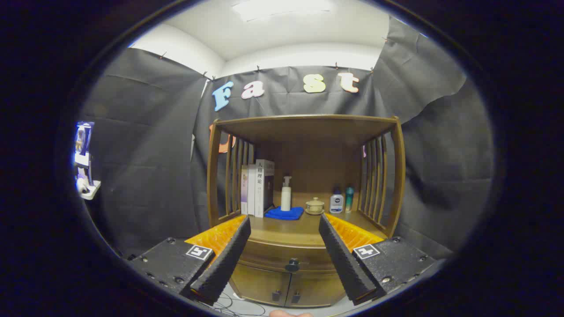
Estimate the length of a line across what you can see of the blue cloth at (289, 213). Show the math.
Physical size ≈ 14.7 cm
Edges: (266, 213), (302, 213)
Apparent size = 302 - 266 = 36 px
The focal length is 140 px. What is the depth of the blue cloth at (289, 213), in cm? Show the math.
Distance from the camera = focal length · physical size / apparent size = 140 · 14.7 / 36 = 57.2 cm
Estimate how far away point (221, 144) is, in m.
1.062
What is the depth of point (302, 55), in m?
1.293
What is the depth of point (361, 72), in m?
1.037
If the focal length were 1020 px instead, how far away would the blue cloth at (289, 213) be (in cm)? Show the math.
Distance from the camera = focal length · physical size / apparent size = 1020 · 14.7 / 36 = 416.5 cm
